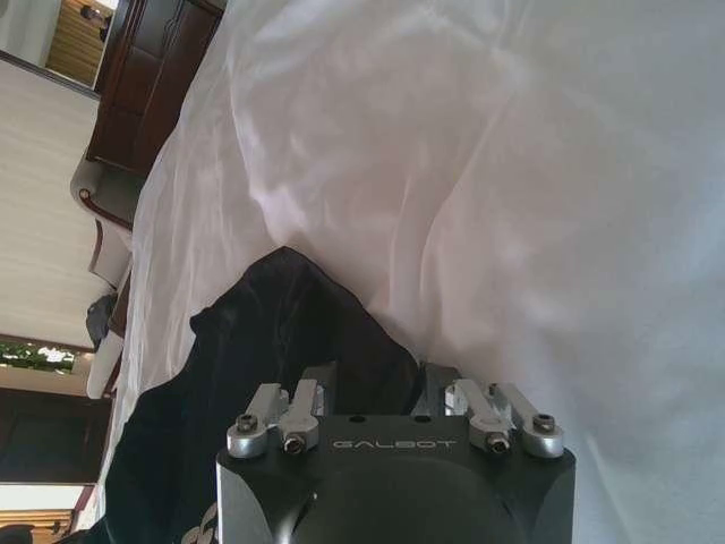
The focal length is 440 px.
<question>Farther one, the spot at pixel [672, 162] or the spot at pixel [281, 205]?</question>
<answer>the spot at pixel [281, 205]</answer>
<question>What's the camera's distance to the spot at pixel [488, 234]? Measure in centimetres. No need to be exact.</question>
<answer>20 centimeters</answer>
<question>How far is the spot at pixel [324, 82] from where the picture was taken? Measure in centimetres. No need to be exact.</question>
<answer>41 centimeters</answer>
